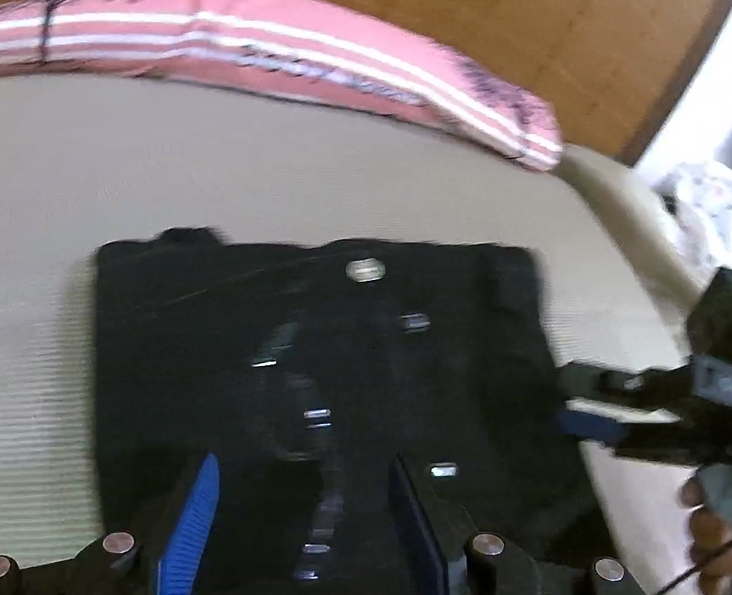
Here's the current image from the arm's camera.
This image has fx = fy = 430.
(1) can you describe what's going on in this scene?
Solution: a dark piece of fabric with some shiny metal bits is laid out on a pale, ribbed surface. gripper jaws reach in from the bottom edge, and another gripper is at the right with part of a hand just below it. a long striped cushion-like item lies at the back, in front of a brown panel.
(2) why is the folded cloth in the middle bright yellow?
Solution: it isn't yellow, the cloth in the middle is black.
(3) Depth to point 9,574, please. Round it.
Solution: 5 cm.
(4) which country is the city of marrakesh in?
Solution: marrakesh is in morocco.
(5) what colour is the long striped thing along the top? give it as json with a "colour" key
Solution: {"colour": "pink"}
